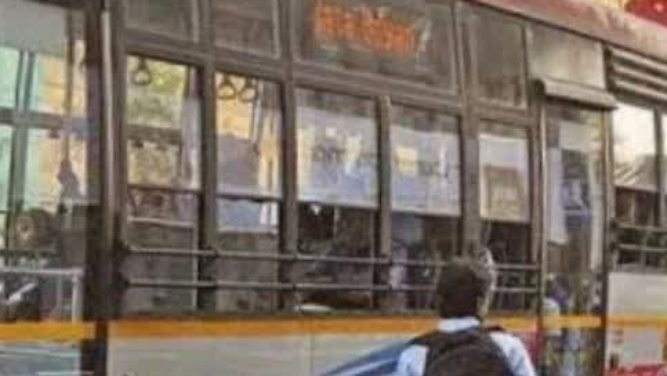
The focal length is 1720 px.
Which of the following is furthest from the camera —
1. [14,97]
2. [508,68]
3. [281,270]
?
[508,68]

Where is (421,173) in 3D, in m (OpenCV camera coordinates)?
(0.38, -0.06, 7.57)

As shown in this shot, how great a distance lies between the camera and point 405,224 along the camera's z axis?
24.5ft

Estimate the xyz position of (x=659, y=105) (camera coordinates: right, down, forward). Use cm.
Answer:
(186, -47, 1007)

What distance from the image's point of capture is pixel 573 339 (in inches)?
351

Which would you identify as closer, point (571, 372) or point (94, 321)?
point (94, 321)

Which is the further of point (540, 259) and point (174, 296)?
point (540, 259)

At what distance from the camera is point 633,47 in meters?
9.81

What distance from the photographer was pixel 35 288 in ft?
18.0

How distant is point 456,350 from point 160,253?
1.09 metres

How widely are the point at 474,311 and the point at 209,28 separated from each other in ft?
4.66

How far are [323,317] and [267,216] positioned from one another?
583 millimetres

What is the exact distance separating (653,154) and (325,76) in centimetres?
351

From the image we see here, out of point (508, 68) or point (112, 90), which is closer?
point (112, 90)

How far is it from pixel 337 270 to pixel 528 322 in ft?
5.74

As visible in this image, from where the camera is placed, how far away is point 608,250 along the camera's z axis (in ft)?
30.6

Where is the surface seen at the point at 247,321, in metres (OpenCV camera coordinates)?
(-0.32, 0.50, 6.47)

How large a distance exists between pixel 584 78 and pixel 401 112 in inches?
78.6

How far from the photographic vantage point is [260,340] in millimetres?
6531

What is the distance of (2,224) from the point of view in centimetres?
539

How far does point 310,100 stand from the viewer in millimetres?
6854

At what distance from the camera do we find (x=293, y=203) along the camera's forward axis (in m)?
6.72

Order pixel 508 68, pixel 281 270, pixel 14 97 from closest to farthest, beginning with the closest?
pixel 14 97 → pixel 281 270 → pixel 508 68
